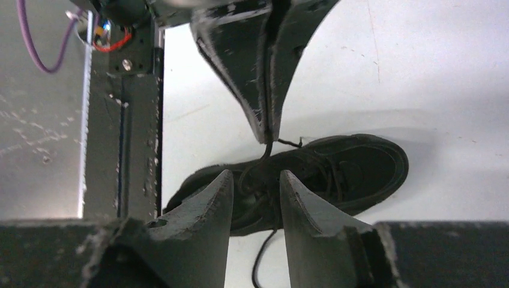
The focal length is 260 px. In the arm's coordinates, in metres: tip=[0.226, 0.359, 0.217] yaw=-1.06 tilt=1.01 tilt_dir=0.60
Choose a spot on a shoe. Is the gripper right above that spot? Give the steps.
Shoe: at (350, 168)
Spot straight below the gripper: (273, 175)
Gap right in the image ≈ 0.080 m
Gap up in the image ≈ 0.007 m
Image right, in the arm's axes = (cos(yaw), sin(yaw)) = (cos(-1.06), sin(-1.06)) = (0.489, -0.872)
Image up, in the arm's axes = (-sin(yaw), cos(yaw)) = (0.872, 0.489)
Move = gap right × image right + gap up × image up = 0.080 × (0.489, -0.872) + 0.007 × (0.872, 0.489) = (0.045, -0.066) m
New position = tip + move = (0.226, 0.359) + (0.045, -0.066) = (0.271, 0.293) m
Distance to move = √(0.045² + (-0.066)²) = 0.080 m
Lined up (within 0.02 m)? 0.080 ≥ 0.02, so no
